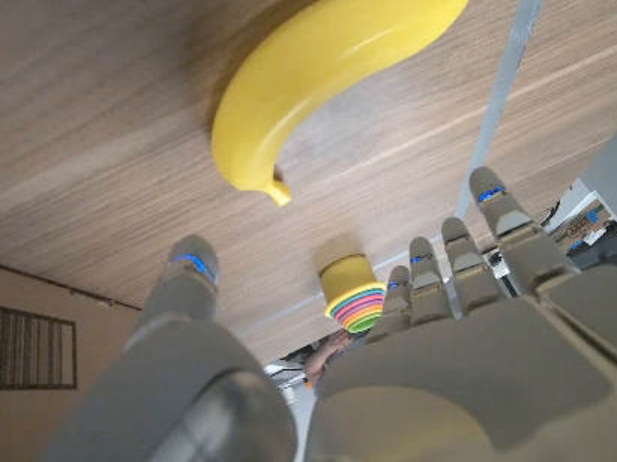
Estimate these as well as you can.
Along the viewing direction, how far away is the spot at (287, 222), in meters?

0.306 m

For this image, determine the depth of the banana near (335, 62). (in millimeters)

152 mm

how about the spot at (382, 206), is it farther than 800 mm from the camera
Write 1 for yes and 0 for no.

0

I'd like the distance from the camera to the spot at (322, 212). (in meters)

0.311 m

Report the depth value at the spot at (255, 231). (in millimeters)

302 mm

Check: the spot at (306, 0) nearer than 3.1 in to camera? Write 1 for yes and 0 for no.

0

